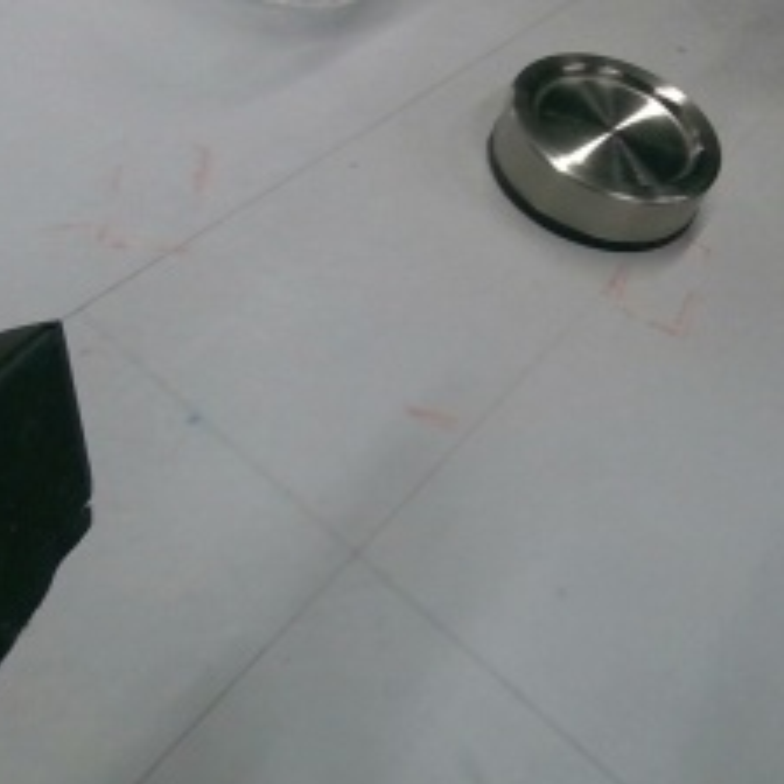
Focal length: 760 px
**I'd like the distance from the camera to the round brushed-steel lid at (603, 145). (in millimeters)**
~235 millimeters

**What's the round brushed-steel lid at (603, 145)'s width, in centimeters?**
~6.6 centimeters

